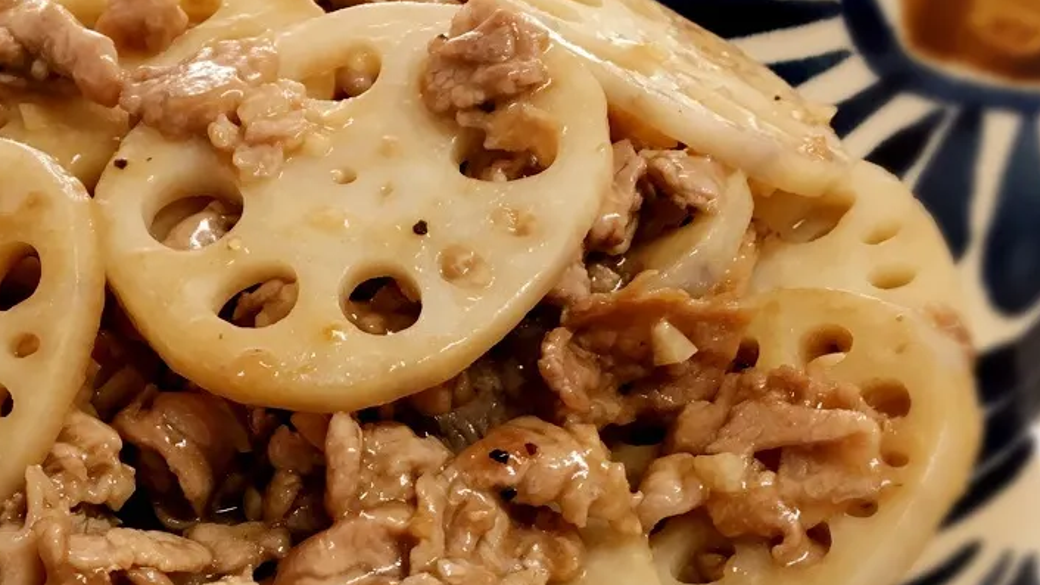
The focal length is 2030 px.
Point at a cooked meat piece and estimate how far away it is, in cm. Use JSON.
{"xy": [749, 469], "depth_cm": 26.1}
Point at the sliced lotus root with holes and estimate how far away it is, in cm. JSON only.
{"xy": [352, 226], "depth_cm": 25.3}
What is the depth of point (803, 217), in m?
0.292
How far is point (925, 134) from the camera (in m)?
0.299
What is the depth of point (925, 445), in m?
0.256
